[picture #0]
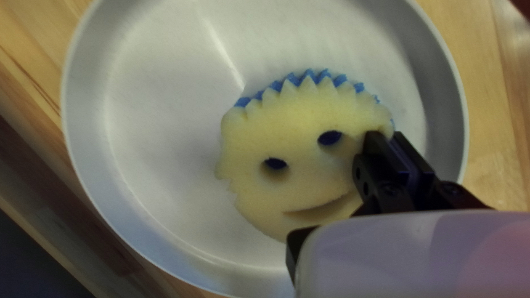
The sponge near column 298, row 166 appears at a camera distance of 0.163 metres.
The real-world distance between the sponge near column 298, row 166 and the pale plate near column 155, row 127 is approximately 0.109 metres.
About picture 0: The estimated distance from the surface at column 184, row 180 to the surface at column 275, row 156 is 0.095 metres.
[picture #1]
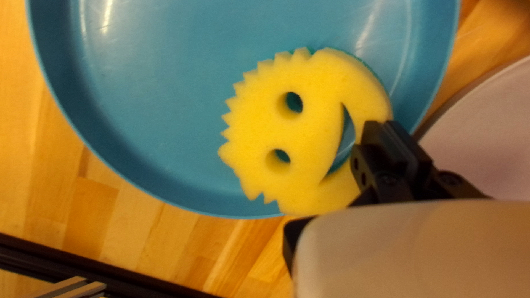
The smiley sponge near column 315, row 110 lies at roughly 0.165 metres from the camera.
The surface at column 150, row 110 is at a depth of 0.215 metres.
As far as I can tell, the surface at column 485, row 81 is 0.185 metres from the camera.
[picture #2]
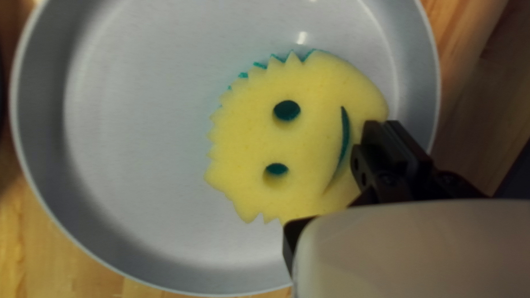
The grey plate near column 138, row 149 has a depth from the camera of 0.192 metres.
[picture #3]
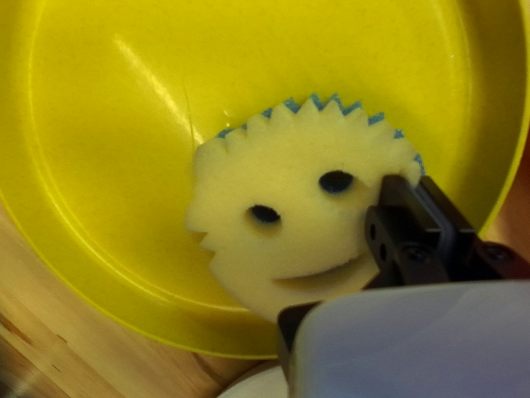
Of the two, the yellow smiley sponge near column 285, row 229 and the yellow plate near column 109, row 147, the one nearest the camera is the yellow smiley sponge.
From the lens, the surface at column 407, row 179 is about 0.148 metres away.
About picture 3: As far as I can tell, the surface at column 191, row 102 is 0.196 metres from the camera.
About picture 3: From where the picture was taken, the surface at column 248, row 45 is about 0.185 metres away.
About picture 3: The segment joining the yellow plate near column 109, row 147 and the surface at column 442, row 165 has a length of 0.169 metres.
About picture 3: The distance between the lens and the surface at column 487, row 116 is 0.177 metres.
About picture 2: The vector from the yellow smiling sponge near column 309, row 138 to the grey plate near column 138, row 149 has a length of 0.111 metres.
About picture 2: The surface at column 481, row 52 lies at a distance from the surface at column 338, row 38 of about 0.107 metres.
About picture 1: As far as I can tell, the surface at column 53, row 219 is 0.264 metres from the camera.
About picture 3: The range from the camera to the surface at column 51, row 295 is 0.248 metres.
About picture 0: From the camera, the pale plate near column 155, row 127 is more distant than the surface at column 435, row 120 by 0.031 metres.
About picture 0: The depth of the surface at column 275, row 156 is 0.161 metres.
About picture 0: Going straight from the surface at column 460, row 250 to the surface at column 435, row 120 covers 0.129 metres.
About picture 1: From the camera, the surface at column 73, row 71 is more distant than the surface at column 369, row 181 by 0.075 metres.
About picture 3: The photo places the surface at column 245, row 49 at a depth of 0.185 metres.
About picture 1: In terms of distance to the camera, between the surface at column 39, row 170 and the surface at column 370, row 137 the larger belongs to the surface at column 39, row 170.
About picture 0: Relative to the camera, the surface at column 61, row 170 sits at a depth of 0.241 metres.
